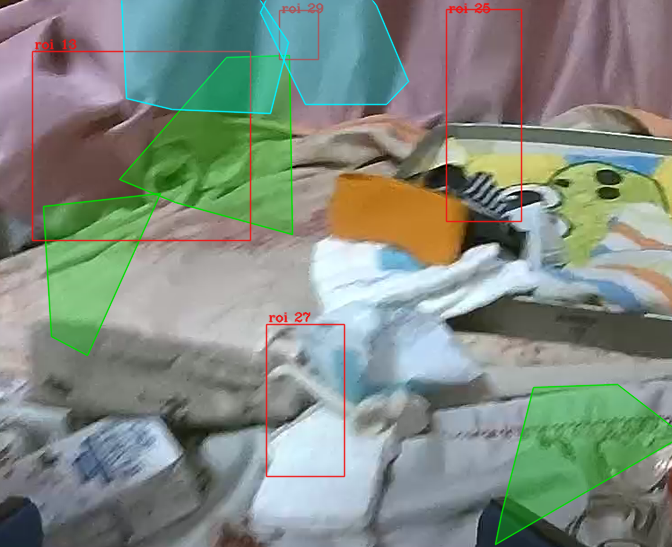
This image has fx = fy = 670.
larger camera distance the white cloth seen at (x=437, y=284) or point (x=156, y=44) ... point (x=156, y=44)
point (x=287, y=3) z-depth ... 0.699 m
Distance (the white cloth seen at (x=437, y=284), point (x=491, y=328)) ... 0.053 m
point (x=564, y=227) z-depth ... 0.630 m
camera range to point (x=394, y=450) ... 0.379 m
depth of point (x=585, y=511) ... 0.328 m
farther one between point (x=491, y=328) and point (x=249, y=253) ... point (x=249, y=253)
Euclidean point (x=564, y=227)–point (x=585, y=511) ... 0.358 m
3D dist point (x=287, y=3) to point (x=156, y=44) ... 0.149 m
